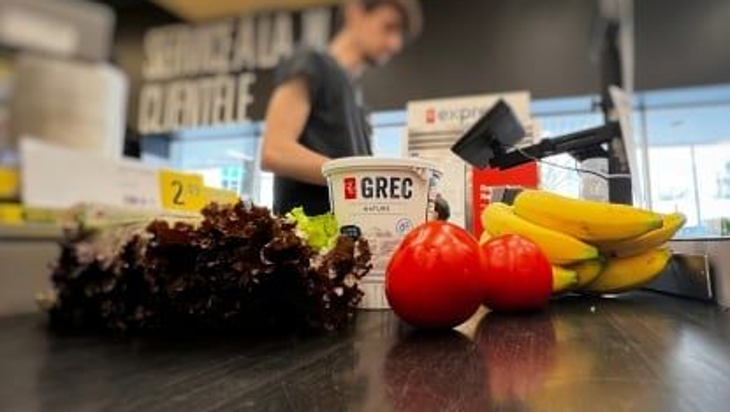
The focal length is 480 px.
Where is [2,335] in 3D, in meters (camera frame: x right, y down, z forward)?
(-0.35, 0.13, 0.54)

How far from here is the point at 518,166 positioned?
0.84 metres

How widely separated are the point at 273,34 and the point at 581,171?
90.2 inches

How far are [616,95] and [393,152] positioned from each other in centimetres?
44

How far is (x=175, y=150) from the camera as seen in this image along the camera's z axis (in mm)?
1186

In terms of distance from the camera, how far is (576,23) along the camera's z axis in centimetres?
224

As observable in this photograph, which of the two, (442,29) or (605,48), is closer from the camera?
(605,48)

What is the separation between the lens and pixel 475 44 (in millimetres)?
2401

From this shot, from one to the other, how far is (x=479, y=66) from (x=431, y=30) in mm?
329

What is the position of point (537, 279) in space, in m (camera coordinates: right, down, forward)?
(0.21, 0.09, 0.57)

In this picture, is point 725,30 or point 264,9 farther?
point 264,9

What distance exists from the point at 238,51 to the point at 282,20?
320 mm

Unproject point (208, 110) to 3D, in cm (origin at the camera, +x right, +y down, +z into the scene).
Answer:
(-74, -47, 245)

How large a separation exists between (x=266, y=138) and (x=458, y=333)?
61 centimetres

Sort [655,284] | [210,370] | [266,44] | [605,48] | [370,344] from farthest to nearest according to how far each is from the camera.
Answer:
1. [266,44]
2. [605,48]
3. [655,284]
4. [370,344]
5. [210,370]

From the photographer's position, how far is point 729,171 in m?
0.72

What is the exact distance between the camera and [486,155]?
843 millimetres

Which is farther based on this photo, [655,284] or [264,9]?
[264,9]

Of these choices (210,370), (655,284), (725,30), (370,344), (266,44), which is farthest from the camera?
(266,44)

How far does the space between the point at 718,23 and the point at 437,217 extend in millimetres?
2204

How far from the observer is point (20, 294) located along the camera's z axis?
778mm

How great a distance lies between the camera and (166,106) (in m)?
2.55

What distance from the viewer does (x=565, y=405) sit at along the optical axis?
231mm
